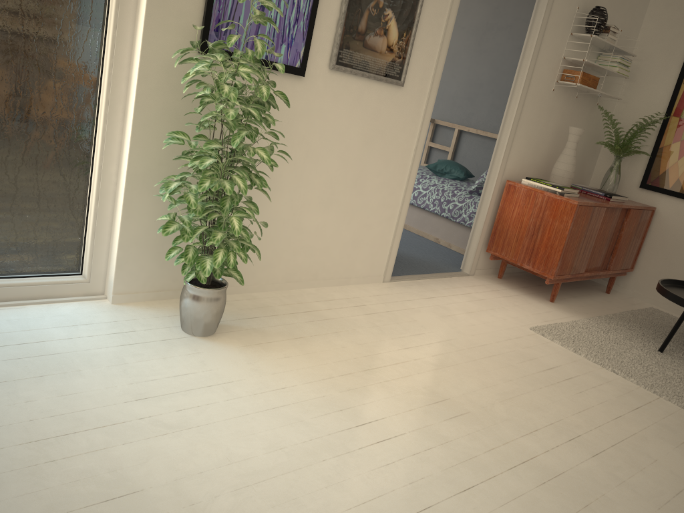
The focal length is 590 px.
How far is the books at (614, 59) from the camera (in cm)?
439.5
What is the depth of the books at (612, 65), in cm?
440.5
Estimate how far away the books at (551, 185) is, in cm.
403.6
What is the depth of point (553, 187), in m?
4.040
